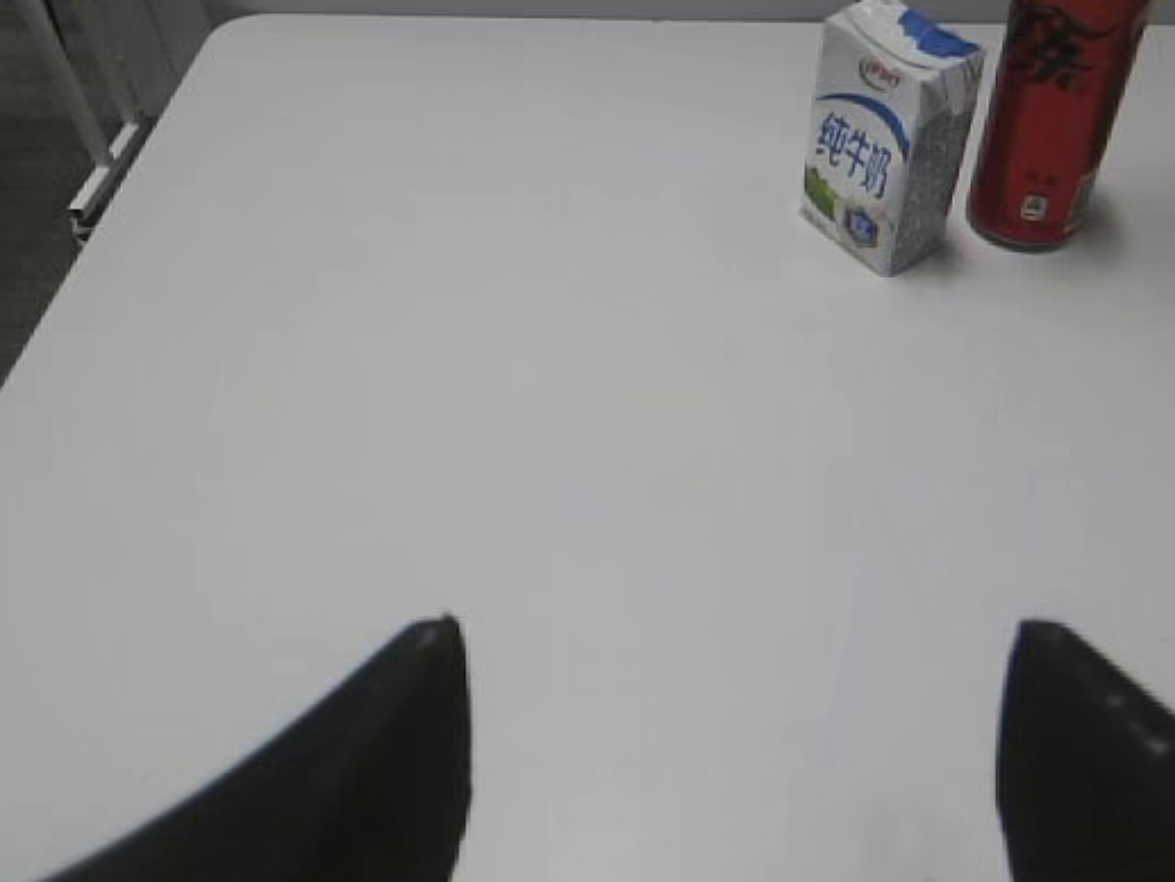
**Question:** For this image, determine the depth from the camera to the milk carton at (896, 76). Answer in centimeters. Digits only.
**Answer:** 44.4

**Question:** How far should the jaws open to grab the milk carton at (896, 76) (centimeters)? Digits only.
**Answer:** 6.7

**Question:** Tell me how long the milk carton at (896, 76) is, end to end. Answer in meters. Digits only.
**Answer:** 0.108

